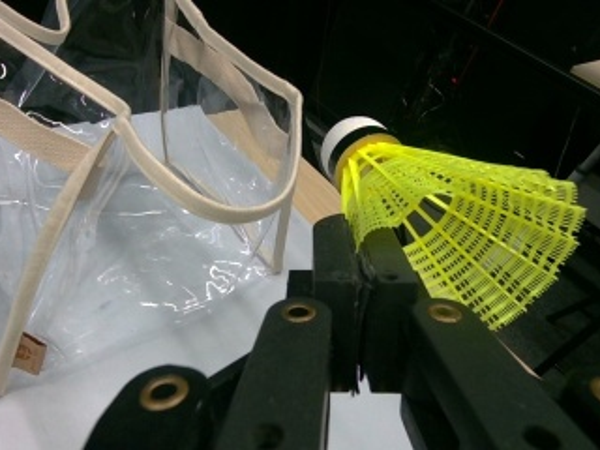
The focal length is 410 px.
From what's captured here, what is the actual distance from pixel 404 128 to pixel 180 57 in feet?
4.941

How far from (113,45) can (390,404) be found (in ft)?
1.346

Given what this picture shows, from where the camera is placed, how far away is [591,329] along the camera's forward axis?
0.894 meters

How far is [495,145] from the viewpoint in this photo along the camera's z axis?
1696 mm

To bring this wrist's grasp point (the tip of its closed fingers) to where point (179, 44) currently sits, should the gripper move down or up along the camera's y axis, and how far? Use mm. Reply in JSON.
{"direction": "up", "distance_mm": 167}

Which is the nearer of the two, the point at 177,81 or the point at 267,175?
the point at 177,81

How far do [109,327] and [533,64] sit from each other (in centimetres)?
92.3

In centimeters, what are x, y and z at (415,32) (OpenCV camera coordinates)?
(42.6, -70.8, 147.8)

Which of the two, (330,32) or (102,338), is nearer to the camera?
(102,338)

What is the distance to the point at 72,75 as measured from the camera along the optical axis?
10.66 inches

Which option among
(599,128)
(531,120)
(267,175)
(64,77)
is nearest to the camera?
(64,77)

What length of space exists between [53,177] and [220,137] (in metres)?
0.213

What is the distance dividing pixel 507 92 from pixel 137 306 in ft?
5.413

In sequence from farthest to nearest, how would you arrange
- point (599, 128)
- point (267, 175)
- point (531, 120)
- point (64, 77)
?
1. point (531, 120)
2. point (599, 128)
3. point (267, 175)
4. point (64, 77)

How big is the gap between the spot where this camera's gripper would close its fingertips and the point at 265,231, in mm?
334

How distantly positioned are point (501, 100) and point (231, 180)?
58.35 inches

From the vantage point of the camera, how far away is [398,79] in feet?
5.209

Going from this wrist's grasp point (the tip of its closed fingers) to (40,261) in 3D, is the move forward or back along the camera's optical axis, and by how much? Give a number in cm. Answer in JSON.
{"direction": "forward", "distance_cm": 13.8}

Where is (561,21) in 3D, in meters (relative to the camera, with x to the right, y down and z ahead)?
(0.832, -0.647, 1.255)

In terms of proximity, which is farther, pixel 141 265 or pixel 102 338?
pixel 141 265

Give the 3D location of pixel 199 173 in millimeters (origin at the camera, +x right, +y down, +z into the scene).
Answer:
(-118, -61, 489)

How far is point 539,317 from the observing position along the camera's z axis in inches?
51.26

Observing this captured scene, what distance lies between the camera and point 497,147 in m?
1.688

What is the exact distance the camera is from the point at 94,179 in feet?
0.806

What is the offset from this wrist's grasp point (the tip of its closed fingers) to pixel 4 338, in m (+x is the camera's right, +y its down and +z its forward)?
(-0.199, 0.065, 0.151)

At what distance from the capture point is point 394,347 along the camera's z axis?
0.078 metres

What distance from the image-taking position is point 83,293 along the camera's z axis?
1.164ft
